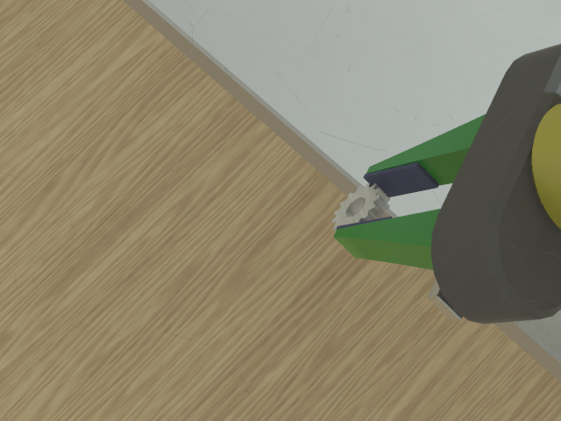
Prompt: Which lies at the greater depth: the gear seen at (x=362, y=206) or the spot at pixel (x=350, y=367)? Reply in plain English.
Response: The spot at pixel (x=350, y=367) is further.

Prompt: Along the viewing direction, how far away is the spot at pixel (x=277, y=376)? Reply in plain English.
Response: It's about 141.6 centimeters away.

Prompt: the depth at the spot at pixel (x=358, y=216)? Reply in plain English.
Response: Maybe 58.9 centimeters.

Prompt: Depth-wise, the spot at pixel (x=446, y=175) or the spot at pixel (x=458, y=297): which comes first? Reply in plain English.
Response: Should be the spot at pixel (x=458, y=297).

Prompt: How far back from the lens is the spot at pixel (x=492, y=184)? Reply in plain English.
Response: It's roughly 48.4 centimeters from the lens.

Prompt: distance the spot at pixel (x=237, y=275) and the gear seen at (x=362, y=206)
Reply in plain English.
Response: 86.1 centimeters

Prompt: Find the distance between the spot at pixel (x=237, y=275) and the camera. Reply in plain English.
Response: Looks like 145.8 centimeters.

